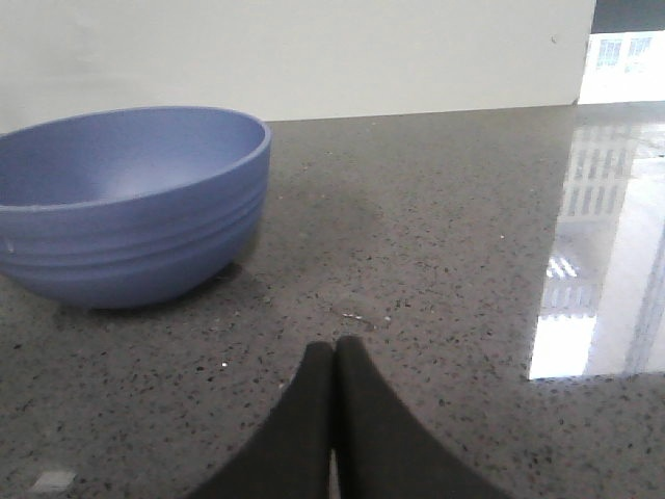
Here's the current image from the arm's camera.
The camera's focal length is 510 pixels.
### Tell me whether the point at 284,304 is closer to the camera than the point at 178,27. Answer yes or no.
Yes

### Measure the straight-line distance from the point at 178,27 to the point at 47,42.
My estimate is 5.3 inches.

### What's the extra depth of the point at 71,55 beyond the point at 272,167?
By about 4.1 inches.

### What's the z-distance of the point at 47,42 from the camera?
20.4 inches.

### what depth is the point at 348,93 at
Close to 21.8 inches.

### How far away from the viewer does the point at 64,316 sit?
9.9 inches or so.

